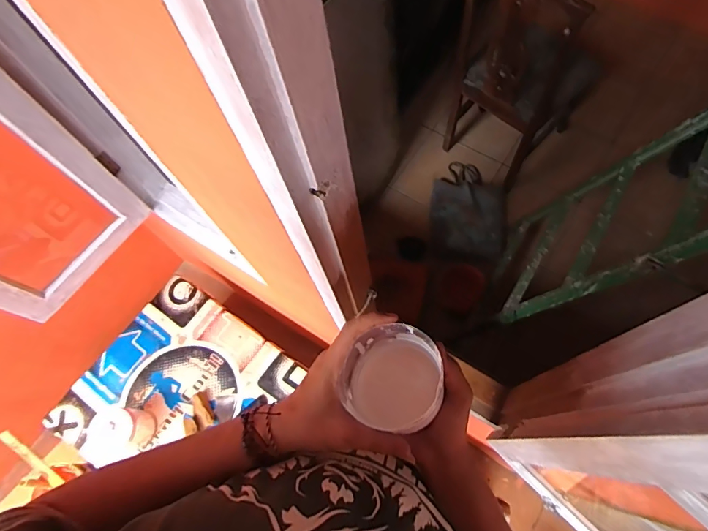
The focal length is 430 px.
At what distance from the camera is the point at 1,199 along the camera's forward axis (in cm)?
195.4

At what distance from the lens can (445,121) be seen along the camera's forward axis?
2.044 meters

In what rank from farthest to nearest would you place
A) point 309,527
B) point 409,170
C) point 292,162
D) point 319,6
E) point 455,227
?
point 409,170 > point 455,227 > point 292,162 > point 319,6 > point 309,527

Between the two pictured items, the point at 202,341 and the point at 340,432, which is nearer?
the point at 340,432

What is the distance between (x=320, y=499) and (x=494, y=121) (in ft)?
6.864

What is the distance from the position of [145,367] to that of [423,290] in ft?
3.586

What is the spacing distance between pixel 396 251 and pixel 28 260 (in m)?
1.413

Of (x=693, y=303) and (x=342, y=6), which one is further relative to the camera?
(x=342, y=6)

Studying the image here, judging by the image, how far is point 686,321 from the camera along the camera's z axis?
0.358m

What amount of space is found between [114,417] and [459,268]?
1.334 m

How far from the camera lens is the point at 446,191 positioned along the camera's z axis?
190.3 centimetres

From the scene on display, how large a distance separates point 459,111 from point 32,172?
1.854 metres

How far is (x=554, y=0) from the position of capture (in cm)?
118.4

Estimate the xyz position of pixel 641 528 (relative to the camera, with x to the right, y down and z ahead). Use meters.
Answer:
(1.066, 0.973, 1.509)

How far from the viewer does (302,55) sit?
1.157 feet

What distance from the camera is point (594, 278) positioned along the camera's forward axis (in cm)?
90.3

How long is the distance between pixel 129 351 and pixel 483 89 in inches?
63.41

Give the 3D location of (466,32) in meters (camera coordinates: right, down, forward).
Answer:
(0.417, -0.857, 1.557)

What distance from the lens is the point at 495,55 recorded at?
1.563 meters

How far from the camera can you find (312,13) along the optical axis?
337mm

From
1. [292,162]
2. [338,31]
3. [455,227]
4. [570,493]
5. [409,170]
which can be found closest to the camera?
[292,162]

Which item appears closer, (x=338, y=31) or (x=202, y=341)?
(x=338, y=31)

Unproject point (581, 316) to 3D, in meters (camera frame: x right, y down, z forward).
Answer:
(0.753, 0.168, 1.362)
